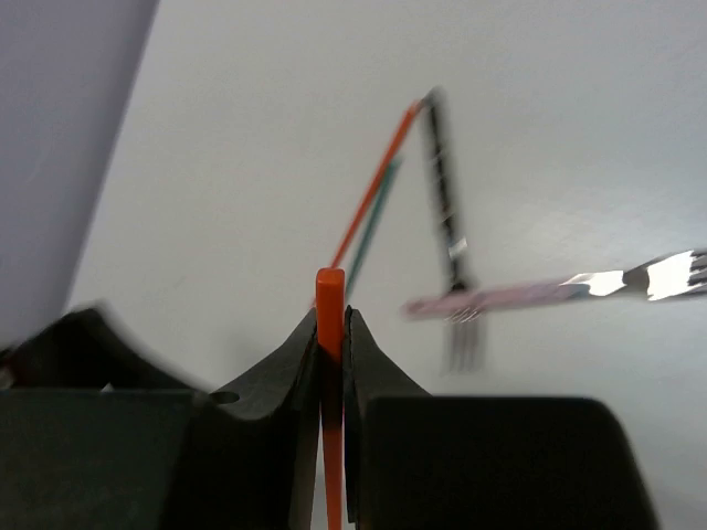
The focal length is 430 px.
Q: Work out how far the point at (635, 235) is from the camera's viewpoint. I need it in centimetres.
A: approximately 24.7 centimetres
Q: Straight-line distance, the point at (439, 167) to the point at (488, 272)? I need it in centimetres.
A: approximately 8.9 centimetres
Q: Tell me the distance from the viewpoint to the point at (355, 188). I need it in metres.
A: approximately 0.367 metres
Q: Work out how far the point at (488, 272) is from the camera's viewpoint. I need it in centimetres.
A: approximately 29.3 centimetres
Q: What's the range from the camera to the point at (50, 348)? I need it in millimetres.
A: approximately 215 millimetres
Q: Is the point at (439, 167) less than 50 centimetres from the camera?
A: yes
